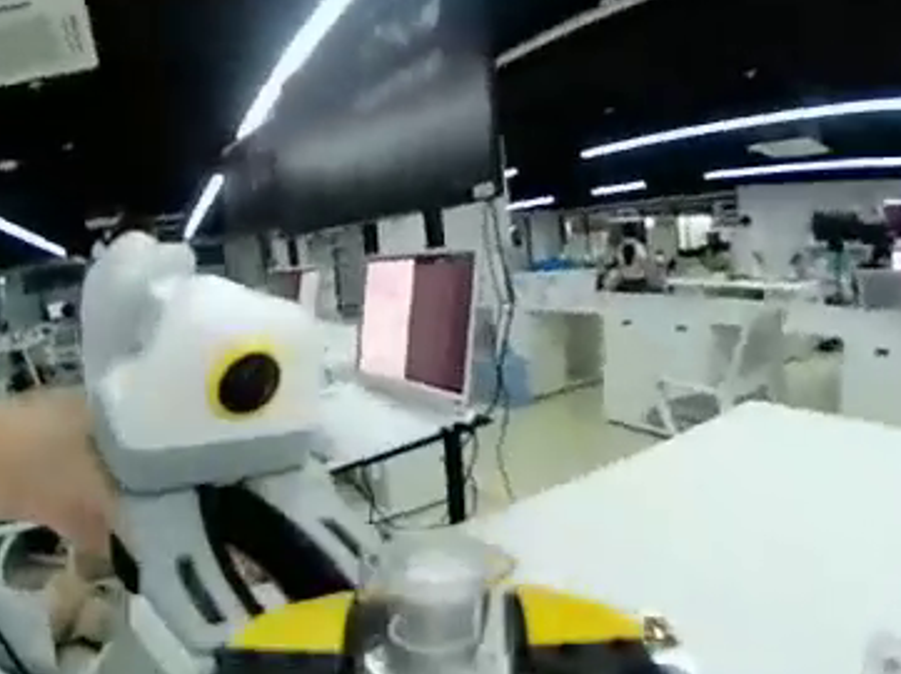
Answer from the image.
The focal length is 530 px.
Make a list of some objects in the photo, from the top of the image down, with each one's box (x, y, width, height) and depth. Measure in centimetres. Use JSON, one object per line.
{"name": "white ceiling air conditioner", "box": [749, 135, 80, 25], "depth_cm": 440.3}
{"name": "laptop", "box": [317, 250, 160, 214], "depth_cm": 84.6}
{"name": "white office chair", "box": [651, 305, 135, 132], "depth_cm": 180.3}

